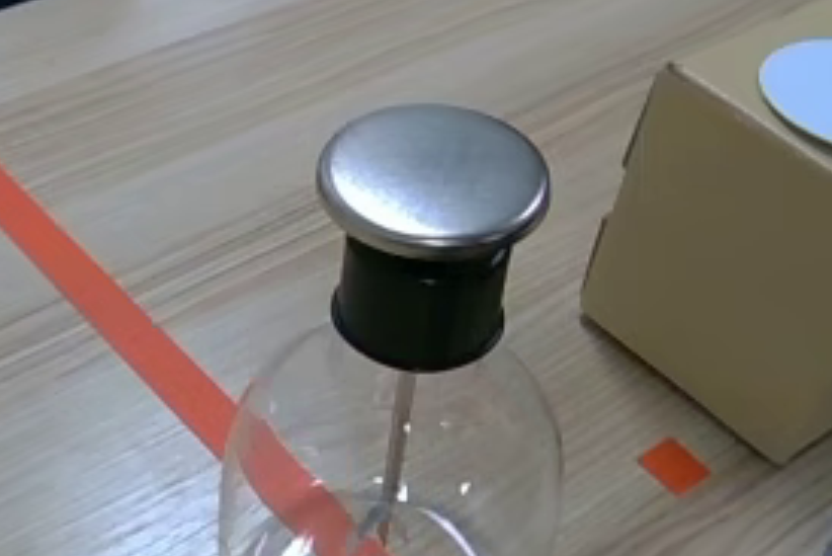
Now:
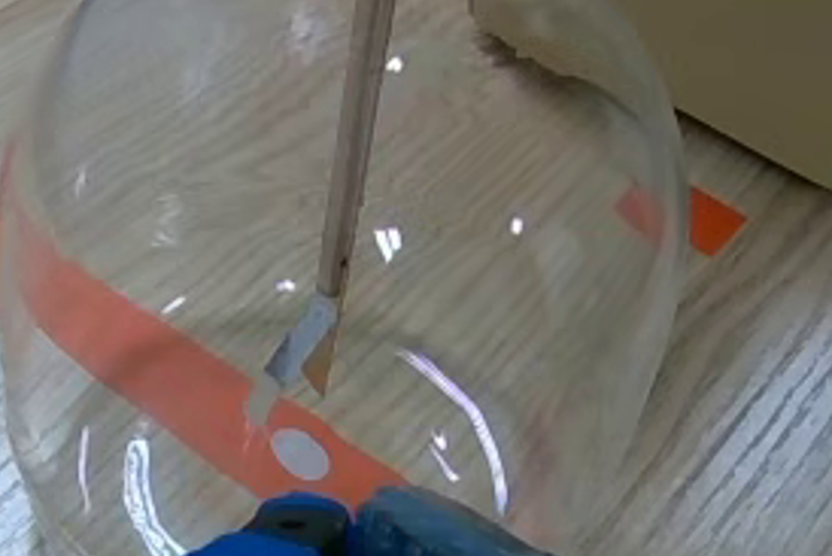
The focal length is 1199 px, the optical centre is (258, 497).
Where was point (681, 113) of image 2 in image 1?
[694, 393]
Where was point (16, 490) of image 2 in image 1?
out of view
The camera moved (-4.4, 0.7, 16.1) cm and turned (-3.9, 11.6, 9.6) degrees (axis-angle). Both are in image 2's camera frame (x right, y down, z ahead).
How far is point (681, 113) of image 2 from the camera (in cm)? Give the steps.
Match in image 1: (694, 393)
Lens distortion: small
Corrected for the turn = (694, 393) rotated by (3.9, -11.6, -9.6) degrees = (410, 268)
Disparity in x = 410 − 681 = -271 px
Pixels from centre = 410 − 258 = 152 px
Depth = (focal length × move right − pixels from centre × move ahead) / disparity = (1199 × (-4.4) − 152 × 16.1) / (-271) = (-5275.6 − 2447.2) / (-271) = -7722.8 / (-271) = 28.5 cm
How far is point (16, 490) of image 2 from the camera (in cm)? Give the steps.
Match in image 1: out of view, so can't triangulate
Depth ≈ 20.3 cm
